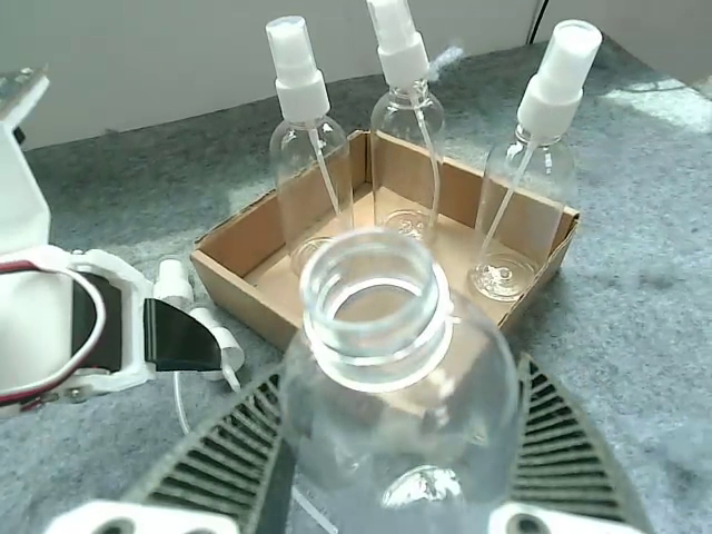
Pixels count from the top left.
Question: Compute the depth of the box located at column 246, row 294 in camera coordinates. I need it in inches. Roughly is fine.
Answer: Roughly 10in.

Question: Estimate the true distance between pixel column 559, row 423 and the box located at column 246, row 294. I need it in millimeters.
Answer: roughly 181mm

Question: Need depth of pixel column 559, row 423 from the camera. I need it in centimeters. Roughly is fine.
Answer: About 10cm.

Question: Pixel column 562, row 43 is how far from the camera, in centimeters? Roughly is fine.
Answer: Around 19cm.

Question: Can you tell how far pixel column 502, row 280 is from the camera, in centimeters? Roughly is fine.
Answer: It's roughly 28cm from the lens.

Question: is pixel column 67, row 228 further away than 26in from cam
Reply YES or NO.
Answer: NO

